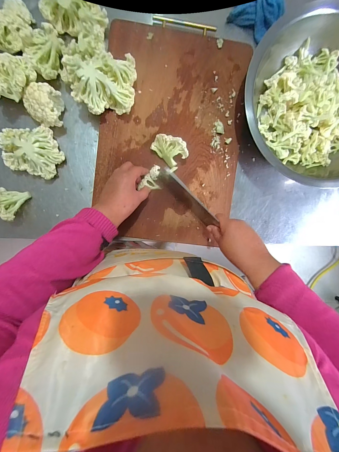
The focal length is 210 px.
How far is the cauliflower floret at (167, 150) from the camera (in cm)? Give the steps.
Edges: (158, 133), (184, 159)
Actual size ≈ 8.1 cm
Size in the image = √((184 − 158)² + (159 − 133)²) = 37 px
Depth = focal length × actual size ÷ size in the image = 210 × 8.1 ÷ 37 = 46.0 cm
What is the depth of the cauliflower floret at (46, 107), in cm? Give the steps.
Edges: (45, 82), (45, 126)
Actual size ≈ 9.7 cm
Size in the image = 126 − 82 = 44 px
Depth = focal length × actual size ÷ size in the image = 210 × 9.7 ÷ 44 = 46.3 cm
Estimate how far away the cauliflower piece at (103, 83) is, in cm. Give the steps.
Edges: (61, 78), (136, 78)
Actual size ≈ 15.6 cm
Size in the image = 136 − 61 = 75 px
Depth = focal length × actual size ÷ size in the image = 210 × 15.6 ÷ 75 = 43.7 cm
